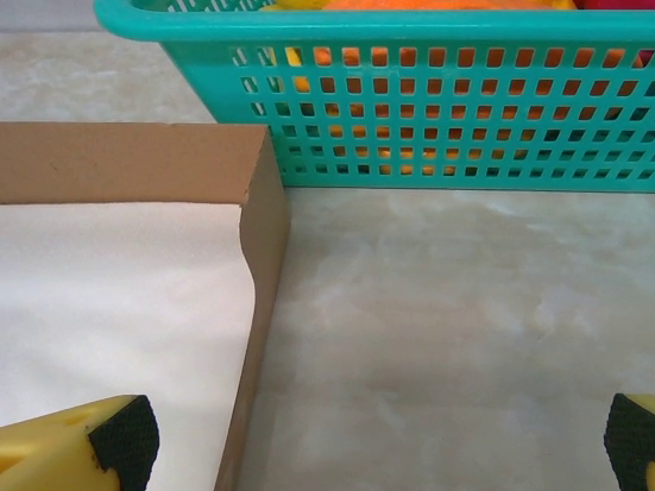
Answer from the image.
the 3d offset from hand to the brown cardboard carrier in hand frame left 157 mm, up 10 mm and forward 150 mm
